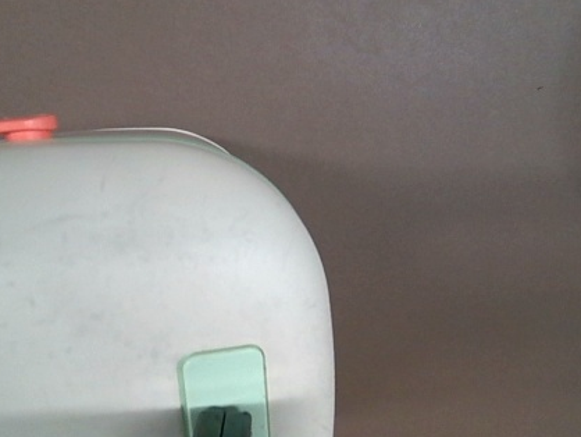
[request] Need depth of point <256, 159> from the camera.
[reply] Roughly 328 mm from the viewpoint.
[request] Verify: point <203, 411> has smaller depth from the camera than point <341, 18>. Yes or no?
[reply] Yes
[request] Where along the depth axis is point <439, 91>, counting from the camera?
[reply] Its depth is about 341 mm.
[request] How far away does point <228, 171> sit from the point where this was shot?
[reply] Point <228, 171> sits about 157 mm away.
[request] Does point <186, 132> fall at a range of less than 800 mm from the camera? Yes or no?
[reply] Yes
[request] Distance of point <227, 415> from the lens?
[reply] It's about 144 mm away.
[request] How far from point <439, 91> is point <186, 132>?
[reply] The distance is about 158 mm.
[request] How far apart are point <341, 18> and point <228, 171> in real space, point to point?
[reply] They're about 199 mm apart.
